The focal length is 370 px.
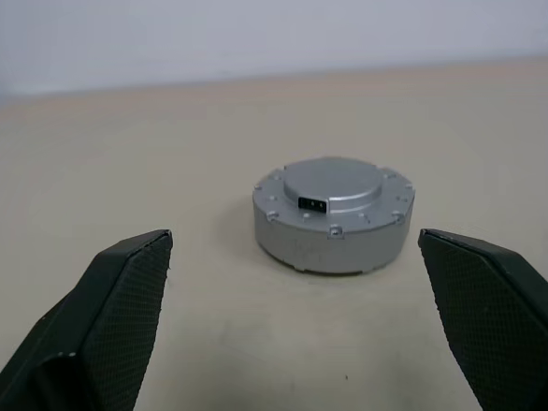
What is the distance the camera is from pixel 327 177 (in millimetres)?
195

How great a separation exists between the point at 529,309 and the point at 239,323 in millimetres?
113

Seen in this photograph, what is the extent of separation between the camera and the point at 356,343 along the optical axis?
0.450 feet

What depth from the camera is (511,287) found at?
0.219ft

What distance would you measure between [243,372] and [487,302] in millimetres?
88

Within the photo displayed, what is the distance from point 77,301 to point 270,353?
0.09m

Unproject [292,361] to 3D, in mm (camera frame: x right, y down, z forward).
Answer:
(7, 58, 135)

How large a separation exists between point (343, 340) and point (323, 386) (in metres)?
0.02

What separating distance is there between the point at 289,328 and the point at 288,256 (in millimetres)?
40

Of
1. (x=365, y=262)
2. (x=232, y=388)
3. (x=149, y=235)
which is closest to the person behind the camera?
(x=149, y=235)

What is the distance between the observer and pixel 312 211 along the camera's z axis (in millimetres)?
179

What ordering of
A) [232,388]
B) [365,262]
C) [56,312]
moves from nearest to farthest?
1. [56,312]
2. [232,388]
3. [365,262]

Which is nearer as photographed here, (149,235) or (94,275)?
(94,275)

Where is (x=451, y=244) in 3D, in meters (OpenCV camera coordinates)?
(0.041, 0.009, 0.086)

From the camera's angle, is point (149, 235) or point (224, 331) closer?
point (149, 235)

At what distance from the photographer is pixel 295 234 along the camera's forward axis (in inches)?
6.76

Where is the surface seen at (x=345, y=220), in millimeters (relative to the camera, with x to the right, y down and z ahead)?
(33, 7, 171)

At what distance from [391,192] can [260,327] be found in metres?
0.10

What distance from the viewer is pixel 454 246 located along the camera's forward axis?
0.09m

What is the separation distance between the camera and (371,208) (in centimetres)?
17.9

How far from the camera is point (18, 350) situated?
0.06 meters

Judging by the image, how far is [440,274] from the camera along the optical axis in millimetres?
91
